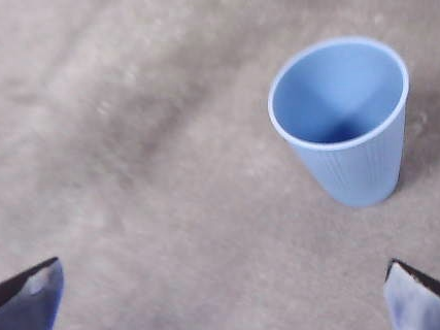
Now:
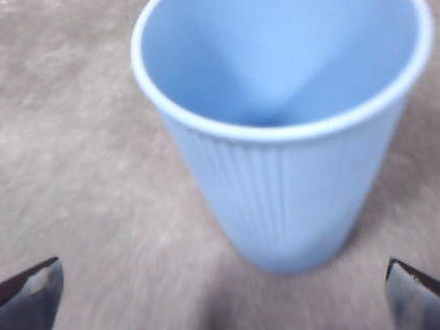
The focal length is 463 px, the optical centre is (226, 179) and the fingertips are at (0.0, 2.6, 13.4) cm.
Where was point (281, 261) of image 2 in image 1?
[353, 200]
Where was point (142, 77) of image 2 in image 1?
[273, 120]
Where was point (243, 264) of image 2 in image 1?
[333, 201]
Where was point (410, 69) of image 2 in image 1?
[400, 103]
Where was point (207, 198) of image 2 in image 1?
[308, 168]
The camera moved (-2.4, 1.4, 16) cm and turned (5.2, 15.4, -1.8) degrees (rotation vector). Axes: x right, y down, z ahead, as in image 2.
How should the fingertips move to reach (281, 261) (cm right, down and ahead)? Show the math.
Match in image 1: (353, 200)
Lens distortion: small
Corrected for the turn = (353, 200) rotated by (-5.2, -15.4, 1.8) degrees = (225, 243)
Shift in x = 225 - 281 = -56 px
Pixels from centre = 225 - 226 = -1 px
Depth = (focal length × move right - pixels from centre × move ahead) / shift = (463 × (-2.4) - (-1) × 16) / (-56) = (-1111.2 - (-16)) / (-56) = -1095.2 / (-56) = 19.6 cm
Right of the camera = (x - centre x) × depth / focal length = (281 - 226) × 19.6 / 463 = 2.3 cm
Down from the camera = (y - centre y) × depth / focal length = (261 - 179) × 19.6 / 463 = 3.5 cm
From the fingertips = (right, down, depth) - fingertips = (2.3, 3.5, 19.6) - (0.0, 2.6, 13.4) = (2.3, 0.9, 6.2) cm
Between the fingers? no
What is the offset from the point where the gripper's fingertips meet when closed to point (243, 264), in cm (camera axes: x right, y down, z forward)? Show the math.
Match in image 1: (333, 201)
Lens distortion: small
Corrected for the turn = (333, 201) rotated by (-5.2, -15.4, 1.8) degrees = (206, 244)
Shift in x = 206 - 243 = -37 px
Pixels from centre = 206 - 226 = -20 px
Depth = (focal length × move right - pixels from centre × move ahead) / shift = (463 × (-2.4) - (-20) × 16) / (-37) = (-1111.2 - (-320)) / (-37) = -791.2 / (-37) = 21.4 cm
Right of the camera = (x - centre x) × depth / focal length = (243 - 226) × 21.4 / 463 = 0.8 cm
Down from the camera = (y - centre y) × depth / focal length = (264 - 179) × 21.4 / 463 = 3.9 cm
From the fingertips = (right, down, depth) - fingertips = (0.8, 3.9, 21.4) - (0.0, 2.6, 13.4) = (0.8, 1.3, 8.0) cm
Between the fingers? no
